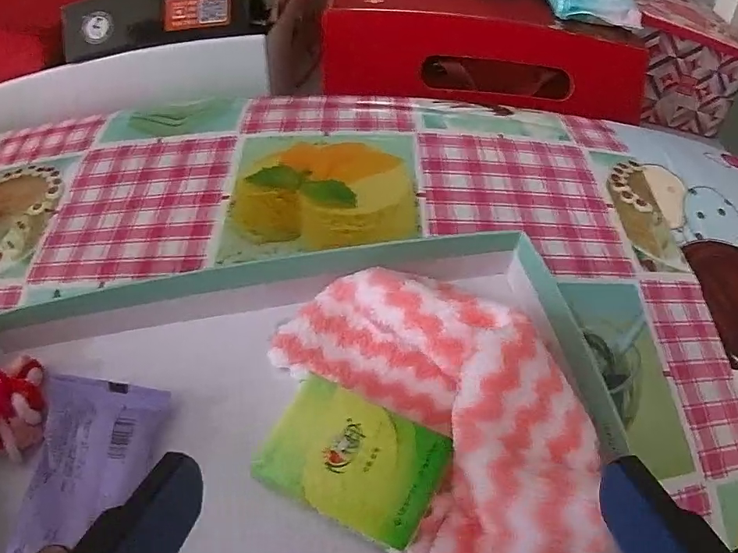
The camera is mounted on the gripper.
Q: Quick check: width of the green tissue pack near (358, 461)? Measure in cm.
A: Close to 6.2 centimeters.
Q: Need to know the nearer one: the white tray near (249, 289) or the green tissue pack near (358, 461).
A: The green tissue pack is the nearer one.
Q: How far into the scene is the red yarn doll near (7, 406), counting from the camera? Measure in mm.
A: Its depth is about 163 millimeters.
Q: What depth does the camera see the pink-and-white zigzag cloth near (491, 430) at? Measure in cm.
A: About 14.7 centimeters from the camera.
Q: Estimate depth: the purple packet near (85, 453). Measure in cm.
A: That's 16.5 centimeters.
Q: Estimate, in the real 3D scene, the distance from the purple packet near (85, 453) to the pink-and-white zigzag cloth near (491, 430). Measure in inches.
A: They're about 6.4 inches apart.
